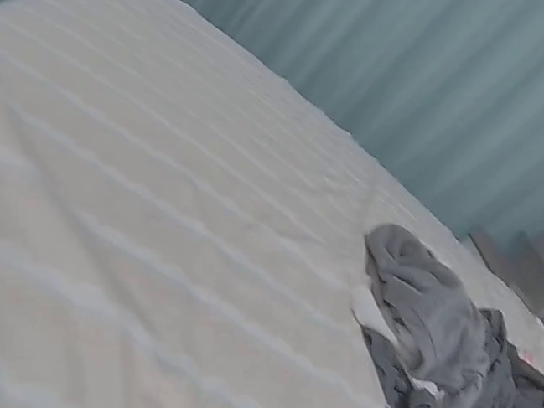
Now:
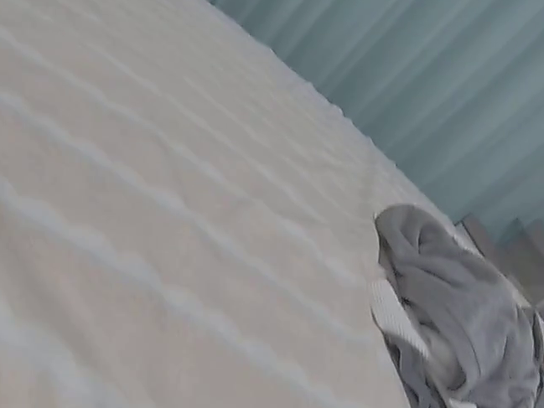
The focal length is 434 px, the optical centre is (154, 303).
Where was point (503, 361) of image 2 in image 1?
[458, 349]
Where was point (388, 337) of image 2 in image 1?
[365, 329]
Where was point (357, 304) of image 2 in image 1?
[338, 303]
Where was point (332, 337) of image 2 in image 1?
[314, 325]
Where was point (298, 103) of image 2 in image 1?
[307, 132]
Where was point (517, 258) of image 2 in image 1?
[523, 269]
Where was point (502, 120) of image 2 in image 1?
[507, 137]
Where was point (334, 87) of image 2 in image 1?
[346, 109]
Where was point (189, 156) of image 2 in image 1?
[212, 191]
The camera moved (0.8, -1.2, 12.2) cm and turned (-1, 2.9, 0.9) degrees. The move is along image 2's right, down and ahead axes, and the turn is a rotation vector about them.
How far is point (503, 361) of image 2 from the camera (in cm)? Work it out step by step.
Match in image 1: (458, 349)
Lens distortion: too large to triangulate
Depth ≈ 31.5 cm
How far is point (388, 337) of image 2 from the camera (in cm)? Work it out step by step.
Match in image 1: (365, 329)
Lens distortion: too large to triangulate
Depth ≈ 36.0 cm
